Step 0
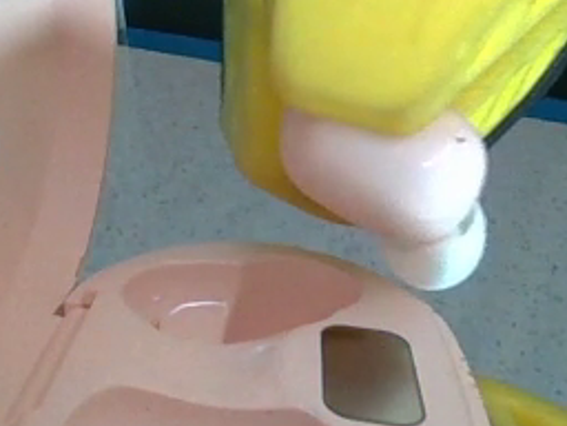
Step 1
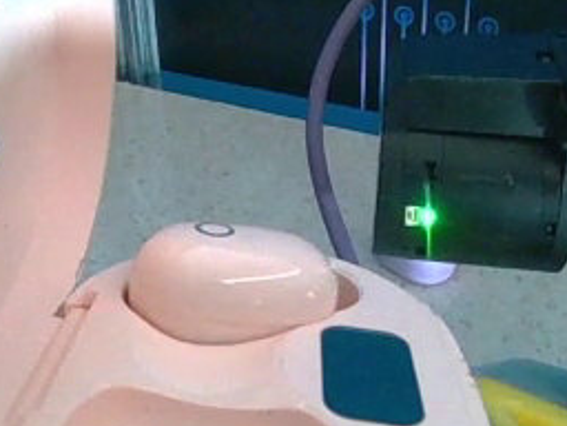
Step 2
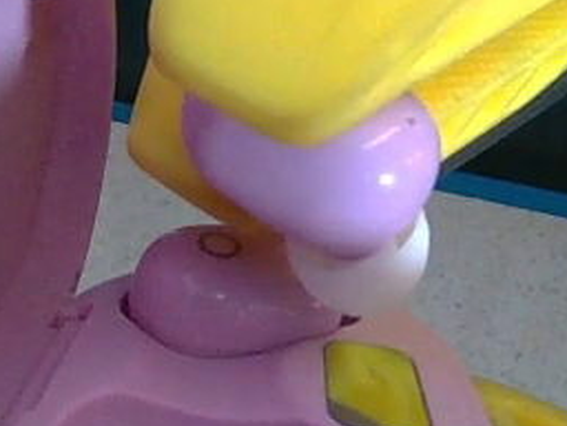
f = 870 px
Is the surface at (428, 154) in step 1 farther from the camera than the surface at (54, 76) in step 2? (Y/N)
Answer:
Y.
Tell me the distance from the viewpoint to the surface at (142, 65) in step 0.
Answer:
30.5 inches.
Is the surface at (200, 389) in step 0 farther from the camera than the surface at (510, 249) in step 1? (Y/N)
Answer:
N.
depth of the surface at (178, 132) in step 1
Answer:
29.8 inches.
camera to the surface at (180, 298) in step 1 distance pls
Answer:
3.2 inches.
